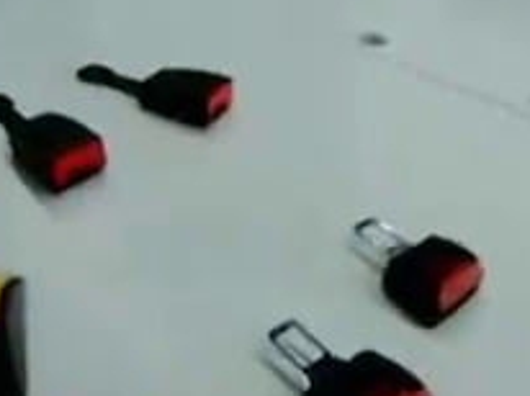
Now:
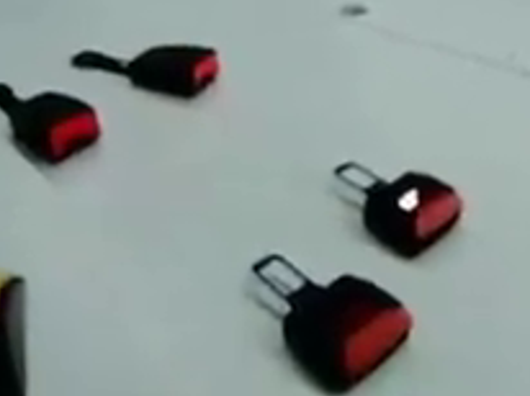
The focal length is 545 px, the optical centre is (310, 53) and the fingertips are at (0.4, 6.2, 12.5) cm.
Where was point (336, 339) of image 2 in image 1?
out of view
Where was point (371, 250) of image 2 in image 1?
[390, 317]
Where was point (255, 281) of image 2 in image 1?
[272, 349]
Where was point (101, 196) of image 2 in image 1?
[106, 235]
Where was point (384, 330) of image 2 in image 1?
out of view
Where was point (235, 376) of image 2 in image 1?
out of view
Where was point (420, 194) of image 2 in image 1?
[443, 261]
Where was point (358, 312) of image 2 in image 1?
[380, 392]
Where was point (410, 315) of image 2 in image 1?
[431, 394]
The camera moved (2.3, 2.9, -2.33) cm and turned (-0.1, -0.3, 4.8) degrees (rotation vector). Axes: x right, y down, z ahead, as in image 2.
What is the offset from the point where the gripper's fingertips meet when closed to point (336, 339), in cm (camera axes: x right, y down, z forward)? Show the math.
Match in image 1: out of view, so can't triangulate
Depth ≈ 22.0 cm
Right of the camera ≈ 1.2 cm
Down from the camera ≈ 12.8 cm
Offset = (right, down, depth) - fingertips = (1.2, 12.8, 22.0) - (0.4, 6.2, 12.5) = (0.8, 6.6, 9.5) cm
Is that point where the fingertips would close? no
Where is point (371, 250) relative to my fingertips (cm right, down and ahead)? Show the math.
Match in image 1: (390, 317)
Lens distortion: too large to triangulate
Depth ≈ 31.1 cm
Right of the camera ≈ 3.7 cm
Down from the camera ≈ 11.9 cm
Offset = (right, down, depth) - fingertips = (3.7, 11.9, 31.1) - (0.4, 6.2, 12.5) = (3.3, 5.7, 18.6) cm
Is that point where the fingertips would close? no
